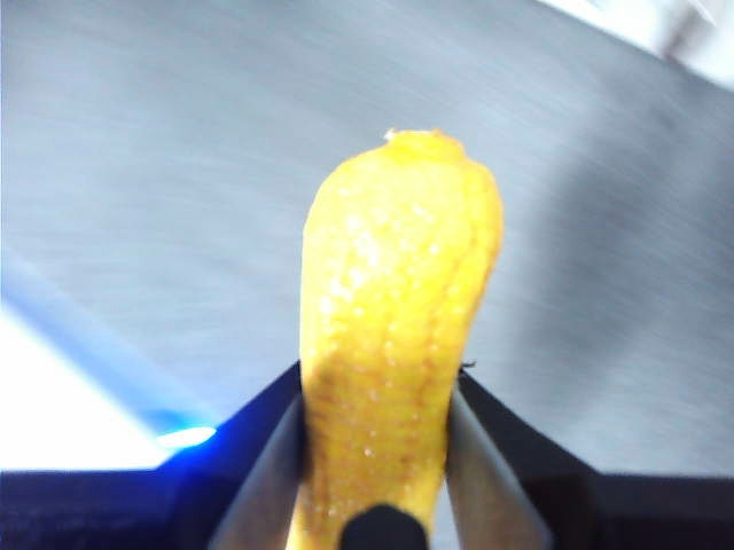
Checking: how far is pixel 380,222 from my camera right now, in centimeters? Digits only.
9.0

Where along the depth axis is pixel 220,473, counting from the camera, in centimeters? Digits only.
7.7

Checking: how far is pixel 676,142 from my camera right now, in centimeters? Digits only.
24.2

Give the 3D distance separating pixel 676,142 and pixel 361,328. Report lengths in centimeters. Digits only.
21.8

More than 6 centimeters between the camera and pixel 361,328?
yes

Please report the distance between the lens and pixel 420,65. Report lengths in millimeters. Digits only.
271

